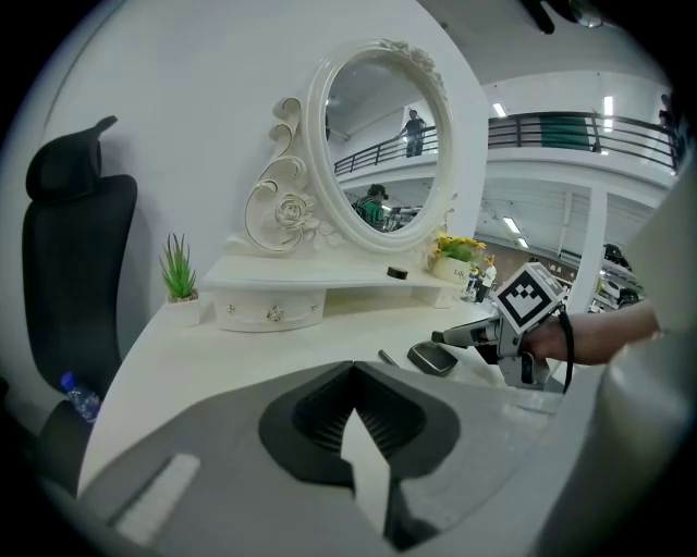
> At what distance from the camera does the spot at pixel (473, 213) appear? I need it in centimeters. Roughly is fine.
67cm
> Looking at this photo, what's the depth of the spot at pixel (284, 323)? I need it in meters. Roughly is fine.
0.25m
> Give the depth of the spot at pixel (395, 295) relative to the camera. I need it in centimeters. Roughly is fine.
54cm
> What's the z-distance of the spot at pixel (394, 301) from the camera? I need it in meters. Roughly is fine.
0.48m
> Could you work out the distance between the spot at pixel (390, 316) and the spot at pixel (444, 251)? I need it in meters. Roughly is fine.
0.31m
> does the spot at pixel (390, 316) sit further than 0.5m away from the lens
no
